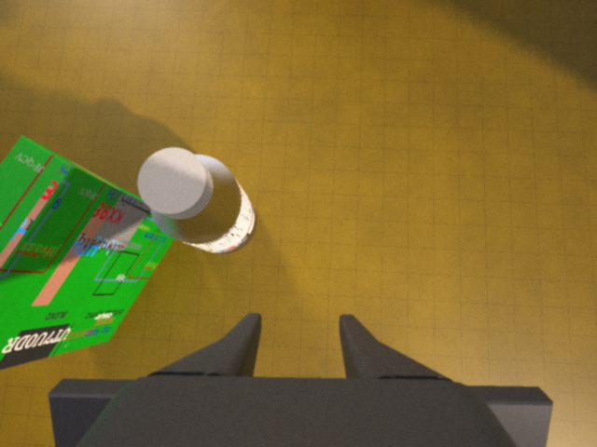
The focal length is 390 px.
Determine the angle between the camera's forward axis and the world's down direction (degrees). 9
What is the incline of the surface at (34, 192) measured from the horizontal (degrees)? 0
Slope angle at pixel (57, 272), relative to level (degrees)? 90
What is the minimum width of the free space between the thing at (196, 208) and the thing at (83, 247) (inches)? 0.2
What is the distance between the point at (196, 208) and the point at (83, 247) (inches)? 2.2
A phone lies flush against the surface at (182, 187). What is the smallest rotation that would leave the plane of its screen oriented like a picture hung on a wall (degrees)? 90
